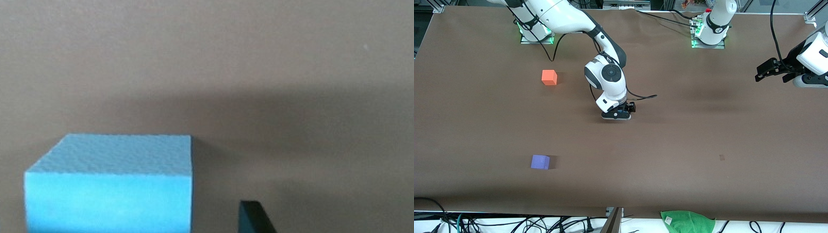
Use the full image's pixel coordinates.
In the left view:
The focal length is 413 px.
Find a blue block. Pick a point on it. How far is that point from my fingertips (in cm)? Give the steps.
Where the fingertips would meet: pixel (121, 208), depth ≈ 16.4 cm
Blue block: pixel (109, 175), depth ≈ 13.9 cm
Forward = object depth − fingertip depth = 13.9 − 16.4 = -2.5 cm
Right of the fingertips ≈ -0.3 cm
Down from the fingertips ≈ -2.1 cm
Total distance = √(forward² + right² + down²) = √((-2.5)² + (-0.3)² + (-2.1)²) = 3.3 cm
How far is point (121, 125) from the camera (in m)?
0.197
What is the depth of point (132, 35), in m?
0.194
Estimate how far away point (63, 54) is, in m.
0.197
